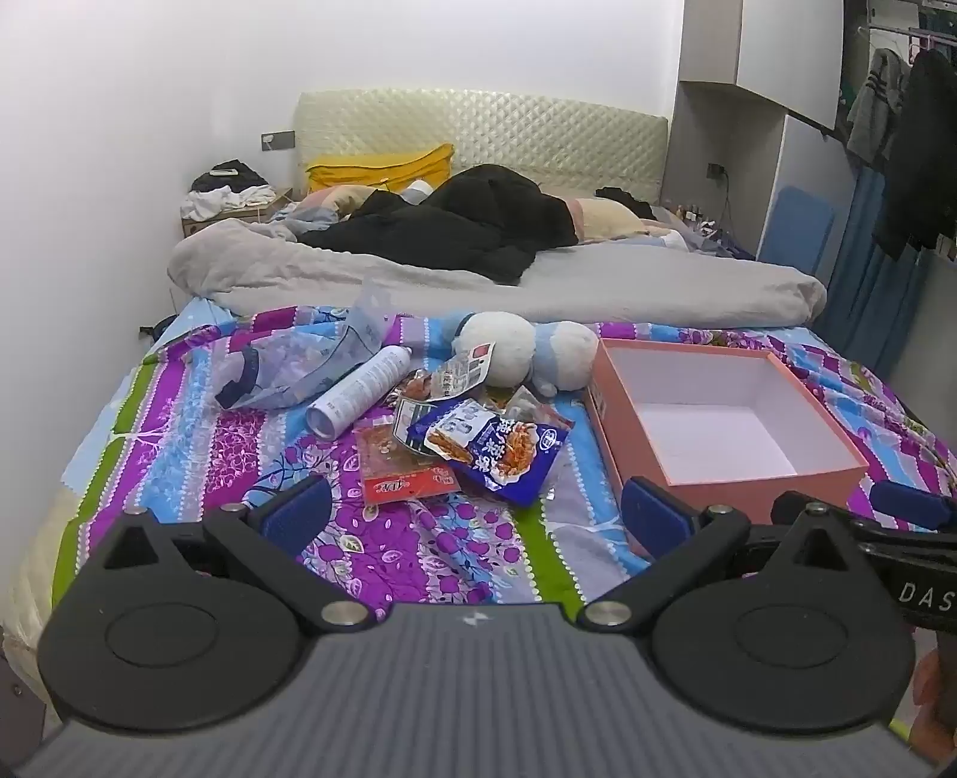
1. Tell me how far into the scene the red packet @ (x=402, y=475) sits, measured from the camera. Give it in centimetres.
51.7 cm
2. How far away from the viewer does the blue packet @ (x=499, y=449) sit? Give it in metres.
0.539 m
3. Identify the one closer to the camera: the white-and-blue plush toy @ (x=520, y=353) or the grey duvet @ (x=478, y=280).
The white-and-blue plush toy
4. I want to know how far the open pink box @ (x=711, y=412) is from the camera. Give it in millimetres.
703 mm
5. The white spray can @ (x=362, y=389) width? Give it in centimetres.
5.8 cm
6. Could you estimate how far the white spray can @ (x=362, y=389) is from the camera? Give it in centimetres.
63.0 cm
